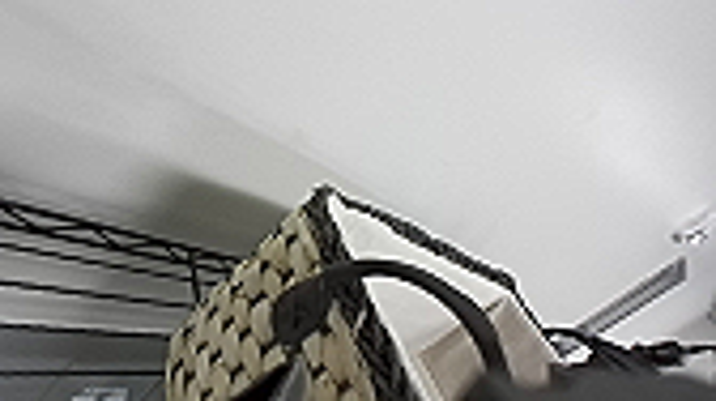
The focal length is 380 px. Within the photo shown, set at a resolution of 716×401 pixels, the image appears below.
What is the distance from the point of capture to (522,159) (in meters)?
0.609

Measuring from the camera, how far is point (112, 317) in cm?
48.4

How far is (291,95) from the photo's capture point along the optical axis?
38.5cm

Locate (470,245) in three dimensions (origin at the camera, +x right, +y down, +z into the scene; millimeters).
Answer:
(230, 67, 745)

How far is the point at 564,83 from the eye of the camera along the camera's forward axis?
0.521m

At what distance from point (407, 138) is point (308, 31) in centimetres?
19.0

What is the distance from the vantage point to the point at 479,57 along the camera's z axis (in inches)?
17.30

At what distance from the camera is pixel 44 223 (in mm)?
374

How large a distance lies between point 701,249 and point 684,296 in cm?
86.5

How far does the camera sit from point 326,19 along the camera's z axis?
0.344m

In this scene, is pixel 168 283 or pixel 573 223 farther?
pixel 573 223

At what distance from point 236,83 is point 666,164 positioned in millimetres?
906

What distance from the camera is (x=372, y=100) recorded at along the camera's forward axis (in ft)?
1.392

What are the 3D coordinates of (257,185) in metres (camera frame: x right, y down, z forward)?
(-0.111, -0.030, 0.445)

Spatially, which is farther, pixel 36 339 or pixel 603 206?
pixel 603 206

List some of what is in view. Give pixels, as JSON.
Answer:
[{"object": "dark loop handle", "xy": [389, 270]}]

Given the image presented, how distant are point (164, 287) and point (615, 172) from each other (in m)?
0.831

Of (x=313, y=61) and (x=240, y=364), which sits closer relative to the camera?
(x=240, y=364)
